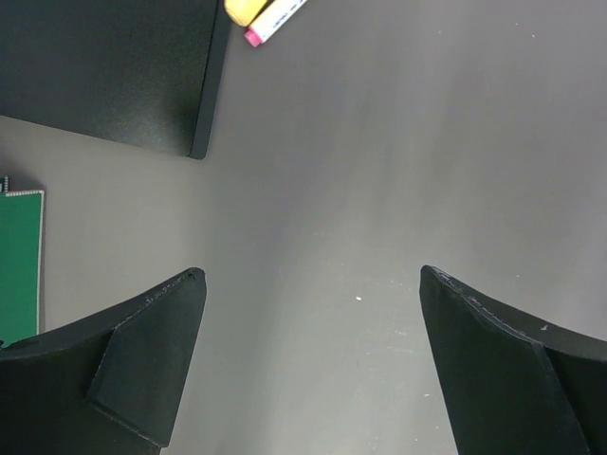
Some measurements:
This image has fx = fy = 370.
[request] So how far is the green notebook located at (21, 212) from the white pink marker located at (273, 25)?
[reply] Approximately 20.9 centimeters.
